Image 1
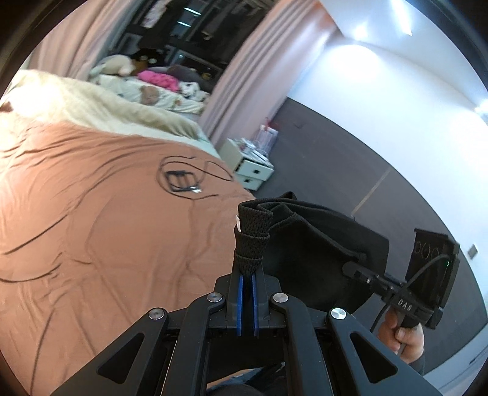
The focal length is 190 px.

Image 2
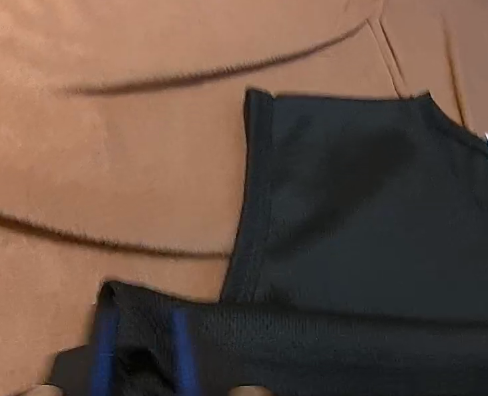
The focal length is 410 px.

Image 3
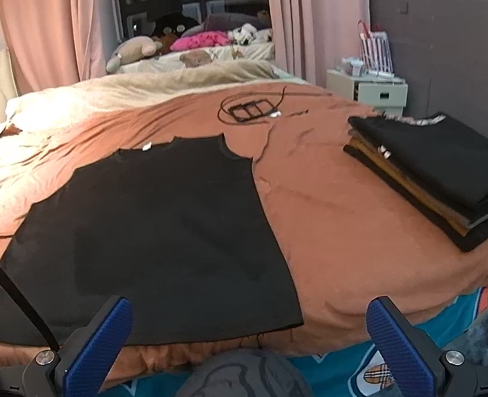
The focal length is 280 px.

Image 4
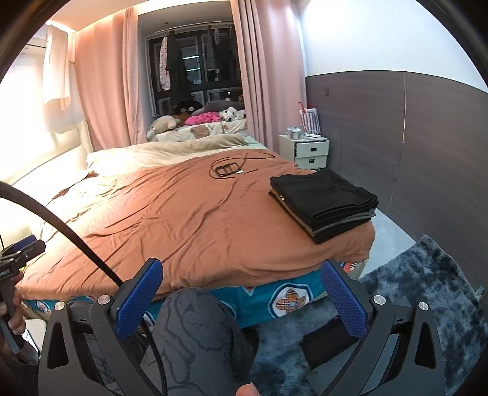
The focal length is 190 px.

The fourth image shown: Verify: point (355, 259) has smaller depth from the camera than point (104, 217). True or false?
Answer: True
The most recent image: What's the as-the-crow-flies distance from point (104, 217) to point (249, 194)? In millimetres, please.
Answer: roughly 514 millimeters
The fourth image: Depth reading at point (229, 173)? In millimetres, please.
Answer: Estimated at 743 millimeters.
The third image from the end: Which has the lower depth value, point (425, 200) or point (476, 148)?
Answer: Point (425, 200) is nearer.
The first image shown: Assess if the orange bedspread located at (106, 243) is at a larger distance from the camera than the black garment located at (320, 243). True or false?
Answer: True
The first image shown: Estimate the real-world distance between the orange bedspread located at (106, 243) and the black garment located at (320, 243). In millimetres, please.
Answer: Around 466 millimeters, point to point.
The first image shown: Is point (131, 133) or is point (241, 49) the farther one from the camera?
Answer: Looks like point (241, 49).
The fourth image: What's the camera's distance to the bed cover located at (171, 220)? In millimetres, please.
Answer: 502 millimeters from the camera.
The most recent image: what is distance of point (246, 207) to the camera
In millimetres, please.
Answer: That's 527 millimeters.
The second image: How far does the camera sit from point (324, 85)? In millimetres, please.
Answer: Somewhere near 234 millimeters.
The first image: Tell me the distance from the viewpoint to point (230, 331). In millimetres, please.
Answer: 62 millimeters or so.
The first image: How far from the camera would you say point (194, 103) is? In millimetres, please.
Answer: Maybe 1417 millimeters.
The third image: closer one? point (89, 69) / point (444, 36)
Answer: Pretty sure it's point (444, 36).
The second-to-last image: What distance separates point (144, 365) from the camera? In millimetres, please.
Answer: It's about 259 millimeters away.
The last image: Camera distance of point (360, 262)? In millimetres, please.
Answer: Depth: 460 millimeters.
